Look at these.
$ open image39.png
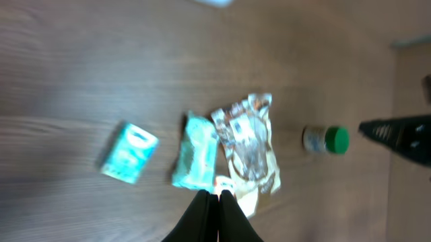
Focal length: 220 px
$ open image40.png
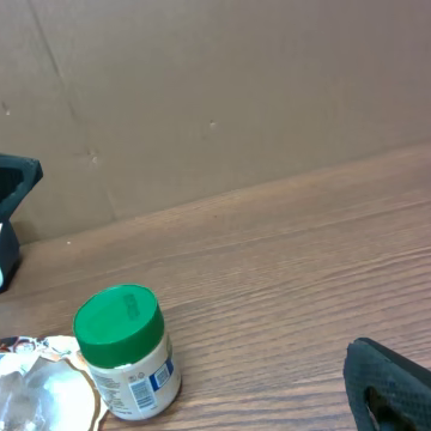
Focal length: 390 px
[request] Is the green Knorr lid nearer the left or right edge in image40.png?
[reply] left
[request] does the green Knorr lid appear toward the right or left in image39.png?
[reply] right
